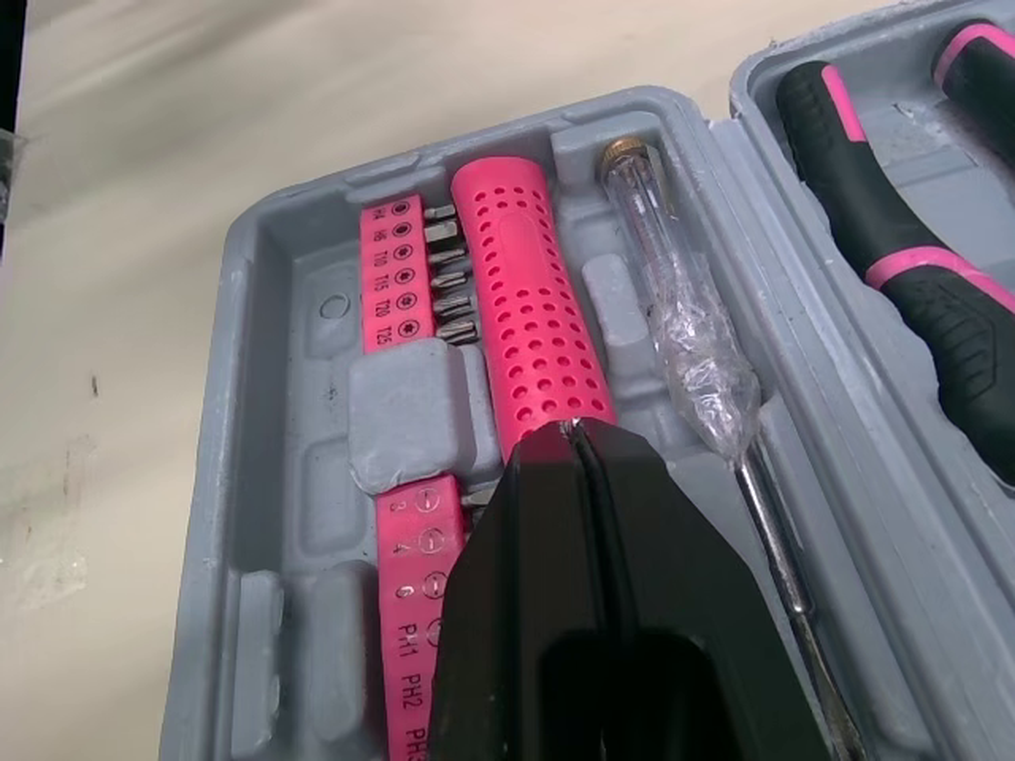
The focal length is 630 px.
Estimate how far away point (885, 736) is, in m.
0.083
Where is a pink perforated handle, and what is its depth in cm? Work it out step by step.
Location: (547, 379)
Opposite edges: (479, 313), (571, 286)
Span in the image = √((571 - 479)² + (313 - 286)²) = 96 px
Actual span ≈ 1.9 cm
Distance from the camera = focal length · actual span / span in the image = 630 · 1.9 / 96 = 12.5 cm
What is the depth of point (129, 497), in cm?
14.9
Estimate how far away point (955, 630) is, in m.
0.083
